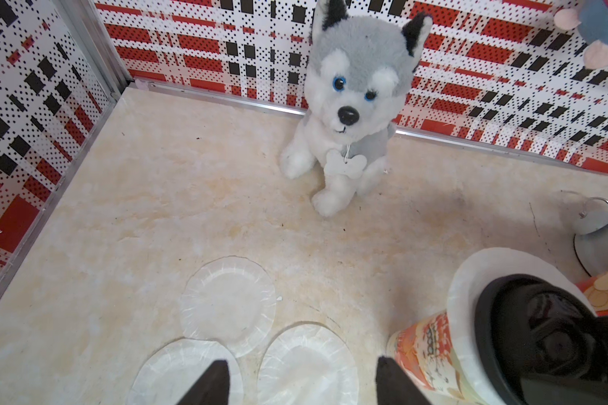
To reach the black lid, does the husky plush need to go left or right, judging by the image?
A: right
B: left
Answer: A
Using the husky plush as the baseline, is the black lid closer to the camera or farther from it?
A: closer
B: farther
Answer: A
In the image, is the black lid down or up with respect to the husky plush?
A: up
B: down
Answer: B
